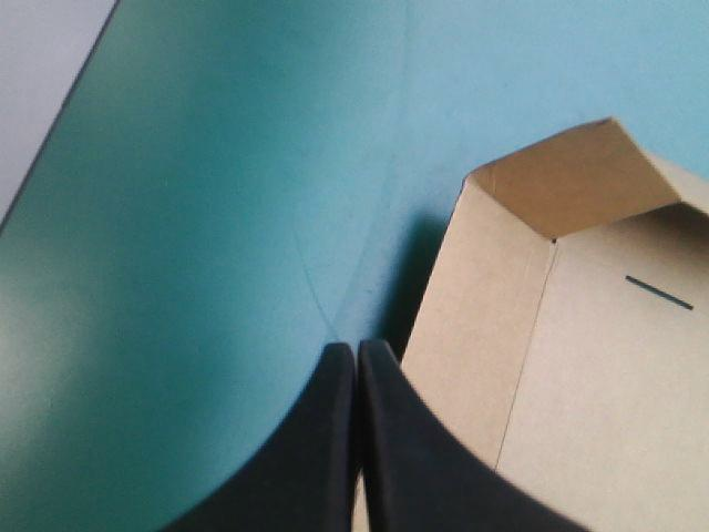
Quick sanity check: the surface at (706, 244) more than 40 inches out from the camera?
Nope
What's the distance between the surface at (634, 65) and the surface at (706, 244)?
6.1 inches
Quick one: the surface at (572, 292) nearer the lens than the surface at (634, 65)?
Yep
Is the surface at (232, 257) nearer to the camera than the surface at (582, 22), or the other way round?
The surface at (232, 257)
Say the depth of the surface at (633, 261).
16.3 inches
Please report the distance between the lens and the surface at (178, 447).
11.9 inches
